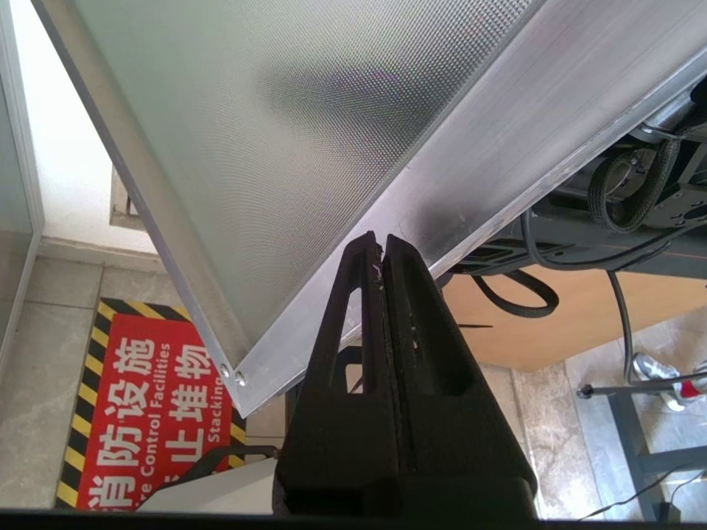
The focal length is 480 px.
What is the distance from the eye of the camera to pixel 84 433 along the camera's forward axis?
1.252 m

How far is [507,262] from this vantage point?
341mm

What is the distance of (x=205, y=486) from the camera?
1041 millimetres

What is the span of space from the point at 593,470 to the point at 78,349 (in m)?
1.981

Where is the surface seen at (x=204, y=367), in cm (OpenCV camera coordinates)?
(-47.3, 32.5, 149.6)

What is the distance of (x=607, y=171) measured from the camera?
0.264m

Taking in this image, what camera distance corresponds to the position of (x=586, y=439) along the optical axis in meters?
2.002

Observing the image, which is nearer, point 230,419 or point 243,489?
point 243,489

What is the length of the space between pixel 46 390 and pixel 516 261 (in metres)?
1.364

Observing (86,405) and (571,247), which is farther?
(86,405)

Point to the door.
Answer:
[307, 132]

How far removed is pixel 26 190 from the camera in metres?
0.969

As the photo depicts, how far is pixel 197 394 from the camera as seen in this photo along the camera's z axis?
1446 millimetres

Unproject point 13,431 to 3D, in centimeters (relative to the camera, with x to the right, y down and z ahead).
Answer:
(-86.7, 42.5, 117.9)

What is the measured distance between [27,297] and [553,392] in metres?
1.920

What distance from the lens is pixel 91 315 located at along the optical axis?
141.6 cm

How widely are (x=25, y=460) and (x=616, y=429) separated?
218.2cm

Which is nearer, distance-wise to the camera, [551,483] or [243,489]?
[243,489]
